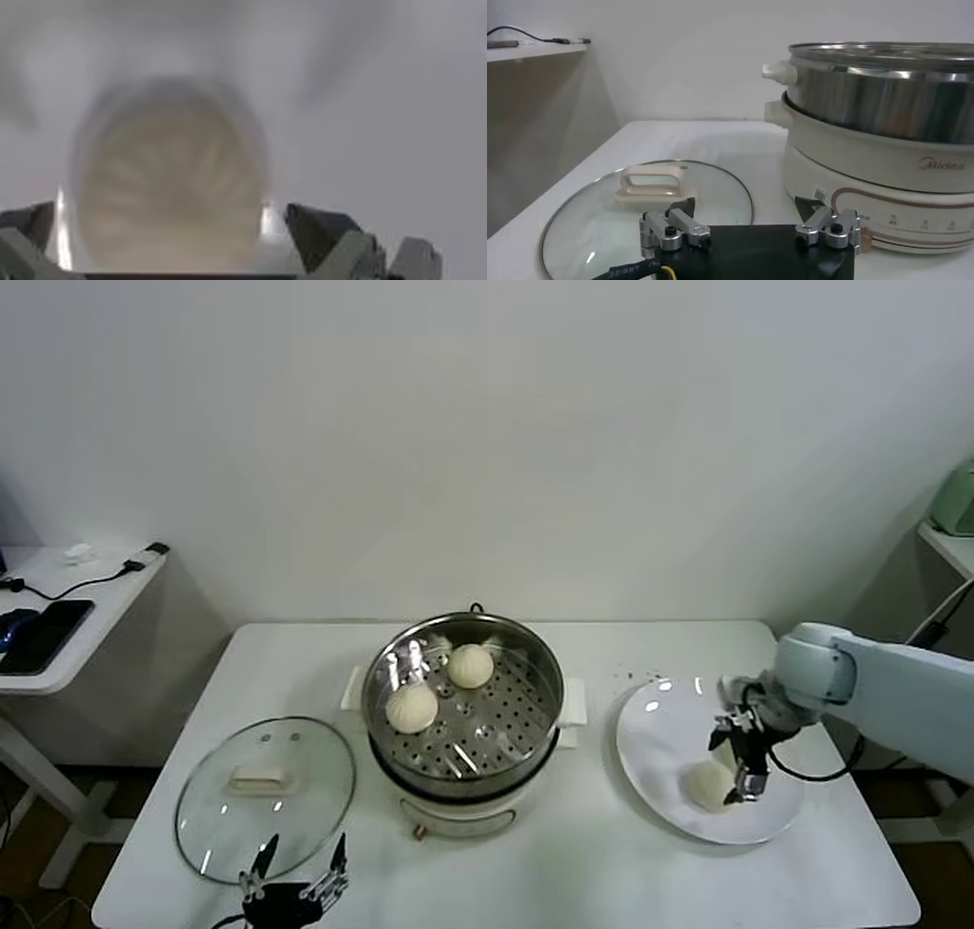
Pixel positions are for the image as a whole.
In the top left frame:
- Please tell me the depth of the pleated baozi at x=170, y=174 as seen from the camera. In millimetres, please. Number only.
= 274
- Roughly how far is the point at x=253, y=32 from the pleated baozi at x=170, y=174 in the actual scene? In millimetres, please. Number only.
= 75
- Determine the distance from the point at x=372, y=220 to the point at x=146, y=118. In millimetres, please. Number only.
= 116
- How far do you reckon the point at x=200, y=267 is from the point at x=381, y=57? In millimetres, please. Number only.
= 128
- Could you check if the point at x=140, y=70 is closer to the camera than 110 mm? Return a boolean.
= false
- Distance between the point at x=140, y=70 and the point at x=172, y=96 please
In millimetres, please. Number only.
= 19
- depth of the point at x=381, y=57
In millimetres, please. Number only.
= 298
